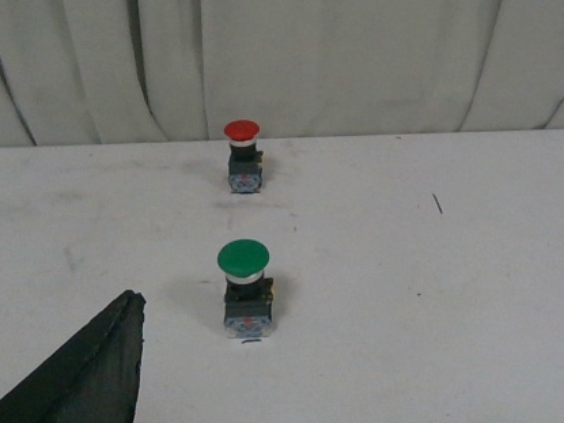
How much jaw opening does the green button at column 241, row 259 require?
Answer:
3.7 cm
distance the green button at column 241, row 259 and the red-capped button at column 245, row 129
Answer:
21.3 cm
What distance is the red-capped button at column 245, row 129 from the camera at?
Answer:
58.3 cm
